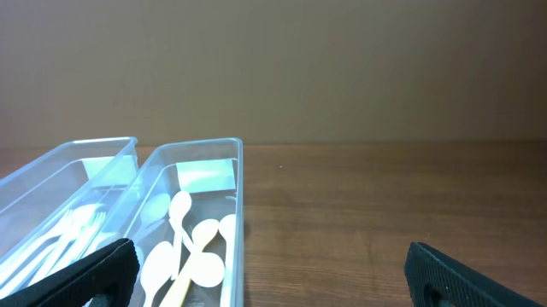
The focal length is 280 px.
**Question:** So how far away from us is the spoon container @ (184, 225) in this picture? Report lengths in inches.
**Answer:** 15

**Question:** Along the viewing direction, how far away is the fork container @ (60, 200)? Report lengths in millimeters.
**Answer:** 433

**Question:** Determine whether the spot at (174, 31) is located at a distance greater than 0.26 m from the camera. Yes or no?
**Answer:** yes

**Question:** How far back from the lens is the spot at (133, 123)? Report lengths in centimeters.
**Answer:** 67

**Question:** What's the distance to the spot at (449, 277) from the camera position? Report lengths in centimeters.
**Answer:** 7

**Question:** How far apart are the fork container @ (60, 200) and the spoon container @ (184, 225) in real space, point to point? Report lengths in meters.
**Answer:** 0.22

